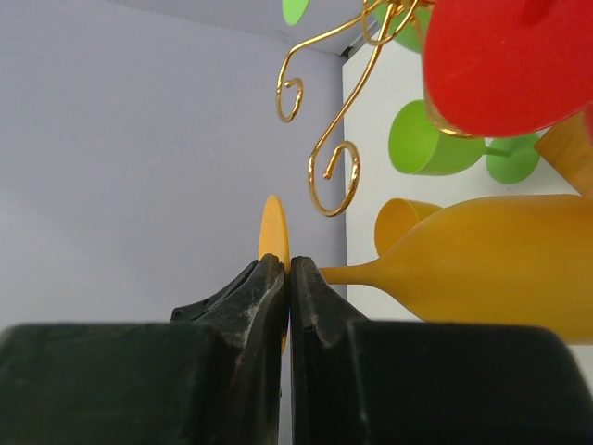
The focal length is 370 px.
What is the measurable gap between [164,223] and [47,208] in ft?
0.66

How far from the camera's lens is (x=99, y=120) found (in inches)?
27.43

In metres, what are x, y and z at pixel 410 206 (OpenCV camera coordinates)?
(0.129, -0.015, 0.401)

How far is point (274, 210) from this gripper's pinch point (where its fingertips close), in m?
0.03

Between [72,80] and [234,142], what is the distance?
0.33m

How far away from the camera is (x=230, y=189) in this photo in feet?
2.57

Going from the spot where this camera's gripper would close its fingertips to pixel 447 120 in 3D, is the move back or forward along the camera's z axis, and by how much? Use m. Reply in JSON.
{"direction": "back", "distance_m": 0.034}

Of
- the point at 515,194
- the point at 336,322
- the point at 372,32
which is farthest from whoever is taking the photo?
the point at 372,32

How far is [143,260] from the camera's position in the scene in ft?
2.29

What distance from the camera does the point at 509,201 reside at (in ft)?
0.58

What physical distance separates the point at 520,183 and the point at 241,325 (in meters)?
0.49

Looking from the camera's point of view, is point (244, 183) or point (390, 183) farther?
point (244, 183)

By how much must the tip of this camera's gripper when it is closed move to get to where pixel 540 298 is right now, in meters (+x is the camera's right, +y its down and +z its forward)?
(0.107, 0.015, 0.003)

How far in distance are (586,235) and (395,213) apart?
296mm

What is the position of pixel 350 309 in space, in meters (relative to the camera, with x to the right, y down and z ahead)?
(0.014, 0.022, 0.090)

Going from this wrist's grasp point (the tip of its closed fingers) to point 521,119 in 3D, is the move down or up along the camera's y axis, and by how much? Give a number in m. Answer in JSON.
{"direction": "up", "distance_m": 0.045}

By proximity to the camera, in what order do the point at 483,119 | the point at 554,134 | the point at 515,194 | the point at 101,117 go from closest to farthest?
the point at 483,119 < the point at 554,134 < the point at 515,194 < the point at 101,117

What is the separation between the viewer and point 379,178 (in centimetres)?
73.9

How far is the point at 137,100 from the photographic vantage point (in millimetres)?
728

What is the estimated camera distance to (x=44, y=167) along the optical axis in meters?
0.65

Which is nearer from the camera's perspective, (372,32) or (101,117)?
(101,117)

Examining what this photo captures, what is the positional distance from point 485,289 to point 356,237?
0.66 meters

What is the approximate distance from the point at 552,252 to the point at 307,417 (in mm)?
143

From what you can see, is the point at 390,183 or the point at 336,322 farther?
the point at 390,183

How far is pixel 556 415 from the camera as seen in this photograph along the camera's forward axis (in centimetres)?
2.9

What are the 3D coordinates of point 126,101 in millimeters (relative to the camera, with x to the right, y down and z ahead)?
(-334, -236, 720)

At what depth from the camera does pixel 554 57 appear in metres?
0.09
